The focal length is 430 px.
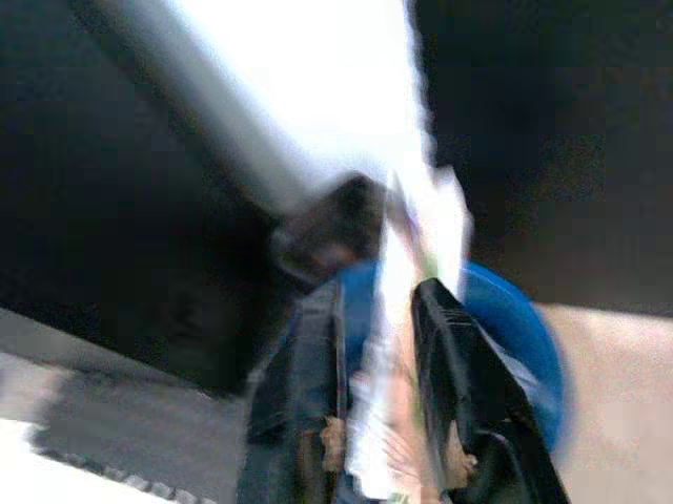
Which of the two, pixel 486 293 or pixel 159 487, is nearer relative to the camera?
pixel 486 293

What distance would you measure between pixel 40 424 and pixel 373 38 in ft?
3.150

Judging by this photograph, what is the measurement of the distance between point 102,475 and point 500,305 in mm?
781

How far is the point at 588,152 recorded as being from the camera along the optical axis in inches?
15.49

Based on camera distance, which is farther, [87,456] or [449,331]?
[87,456]

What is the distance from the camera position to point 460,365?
2.85 inches

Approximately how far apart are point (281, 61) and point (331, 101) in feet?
0.281

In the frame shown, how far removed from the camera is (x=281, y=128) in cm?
70.4

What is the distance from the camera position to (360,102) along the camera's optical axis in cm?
58.0

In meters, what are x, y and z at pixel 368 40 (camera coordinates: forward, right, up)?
(0.487, 0.036, 0.236)

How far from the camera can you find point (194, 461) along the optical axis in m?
0.741

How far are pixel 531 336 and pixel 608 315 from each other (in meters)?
0.305

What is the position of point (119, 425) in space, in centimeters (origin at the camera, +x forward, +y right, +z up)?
(81.9, -41.9, -34.7)

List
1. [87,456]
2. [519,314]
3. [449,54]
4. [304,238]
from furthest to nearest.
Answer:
1. [87,456]
2. [304,238]
3. [519,314]
4. [449,54]

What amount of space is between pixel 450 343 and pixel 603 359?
0.694 m

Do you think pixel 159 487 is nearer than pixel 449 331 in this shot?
No

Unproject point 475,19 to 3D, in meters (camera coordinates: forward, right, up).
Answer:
(0.312, 0.102, 0.166)

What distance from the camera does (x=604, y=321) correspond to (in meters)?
0.660

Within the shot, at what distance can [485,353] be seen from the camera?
0.073 metres

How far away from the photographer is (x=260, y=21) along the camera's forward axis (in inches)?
20.27

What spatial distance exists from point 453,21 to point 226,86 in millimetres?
418

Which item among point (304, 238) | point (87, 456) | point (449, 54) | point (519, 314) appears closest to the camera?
point (449, 54)

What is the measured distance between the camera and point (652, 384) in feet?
1.982
